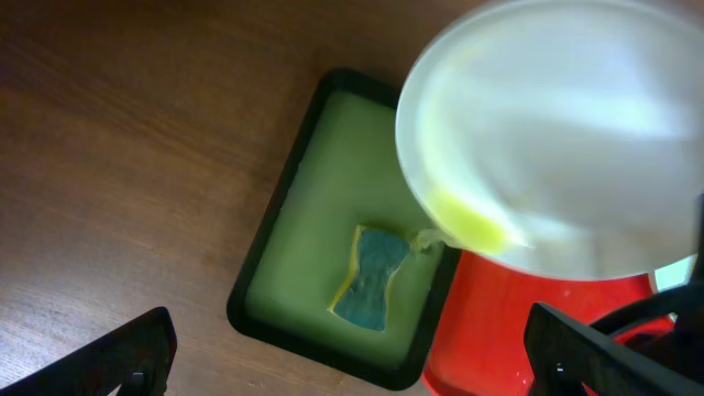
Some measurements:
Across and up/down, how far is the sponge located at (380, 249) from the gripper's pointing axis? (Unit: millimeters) right: 27 mm / down: 133 mm
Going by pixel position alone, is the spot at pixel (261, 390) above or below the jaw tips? below
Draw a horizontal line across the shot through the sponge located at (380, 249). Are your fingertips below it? yes
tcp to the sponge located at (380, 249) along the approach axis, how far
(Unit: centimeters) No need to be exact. 23 cm
